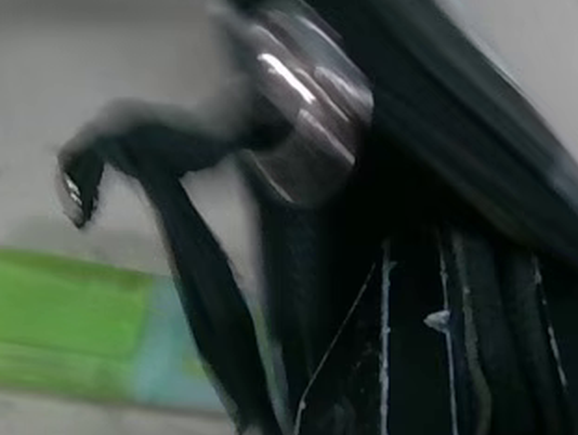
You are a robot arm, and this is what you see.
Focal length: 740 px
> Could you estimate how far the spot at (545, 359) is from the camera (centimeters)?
6.2 cm.
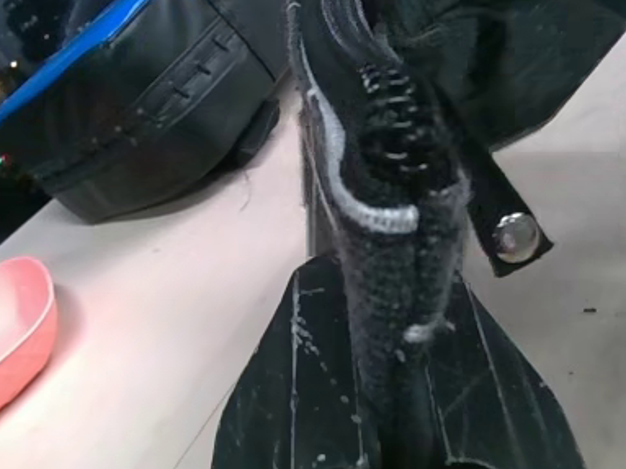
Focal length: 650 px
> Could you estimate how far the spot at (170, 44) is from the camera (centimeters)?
38.5 cm.
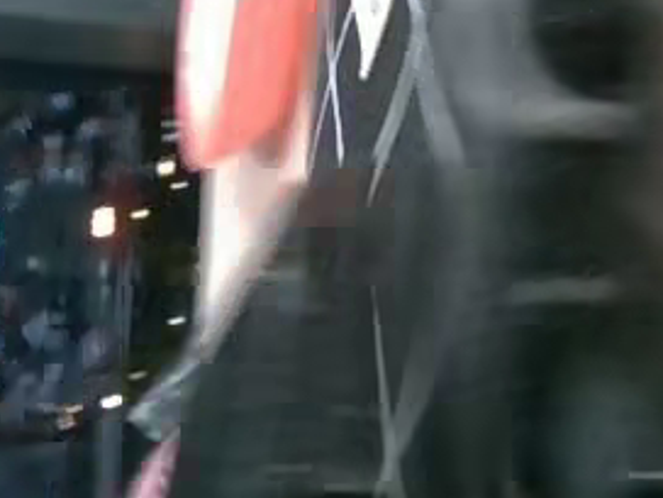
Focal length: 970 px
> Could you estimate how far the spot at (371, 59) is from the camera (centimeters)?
11.3 cm.
